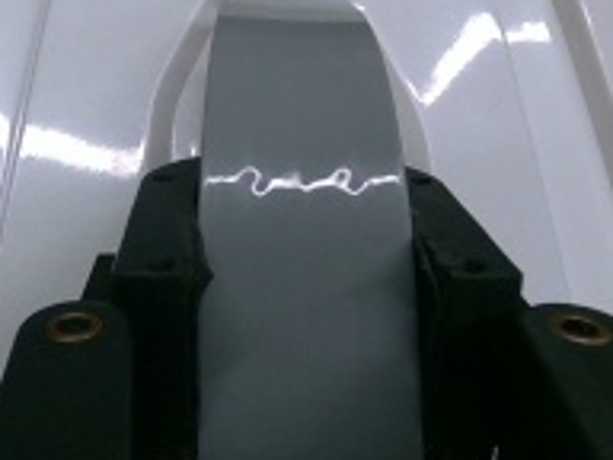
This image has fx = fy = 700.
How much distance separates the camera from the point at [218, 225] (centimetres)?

About 8.7 cm from the camera.

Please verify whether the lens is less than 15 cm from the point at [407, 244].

yes

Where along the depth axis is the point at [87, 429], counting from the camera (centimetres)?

5.6 cm from the camera.

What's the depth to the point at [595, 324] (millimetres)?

The camera is 77 mm from the point at [595, 324].

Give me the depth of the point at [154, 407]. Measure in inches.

3.1 in from the camera.

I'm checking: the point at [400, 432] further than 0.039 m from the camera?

yes

